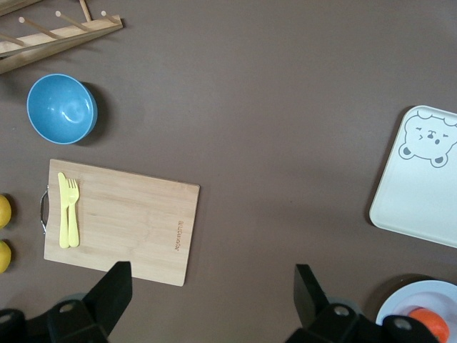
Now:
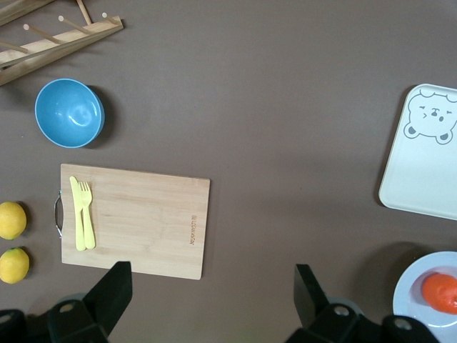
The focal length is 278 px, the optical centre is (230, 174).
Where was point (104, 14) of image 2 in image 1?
[103, 12]
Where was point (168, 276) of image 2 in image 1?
[151, 280]
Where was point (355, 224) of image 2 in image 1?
[344, 242]
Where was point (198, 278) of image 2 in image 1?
[181, 284]
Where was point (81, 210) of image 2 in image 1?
[67, 207]
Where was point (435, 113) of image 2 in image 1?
[431, 136]
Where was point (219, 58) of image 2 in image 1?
[217, 65]
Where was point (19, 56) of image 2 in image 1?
[15, 48]
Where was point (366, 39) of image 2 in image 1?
[367, 56]
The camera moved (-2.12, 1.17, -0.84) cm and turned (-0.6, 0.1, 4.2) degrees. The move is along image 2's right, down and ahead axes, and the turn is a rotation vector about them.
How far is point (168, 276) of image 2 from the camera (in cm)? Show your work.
Same point in image 1: (151, 280)
Lens distortion: small
Without the rotation = (151, 280) rotated by (0.6, -0.1, -4.2) degrees = (159, 282)
Disparity in x = 159 - 168 = -9 px, too small to triangulate
Depth ≈ 64.4 cm
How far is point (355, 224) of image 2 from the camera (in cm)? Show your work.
Same point in image 1: (344, 242)
Lens distortion: small
Without the rotation = (344, 242) rotated by (0.6, -0.1, -4.2) degrees = (348, 230)
Disparity in x = 348 - 355 = -7 px, too small to triangulate
Depth ≈ 62.2 cm
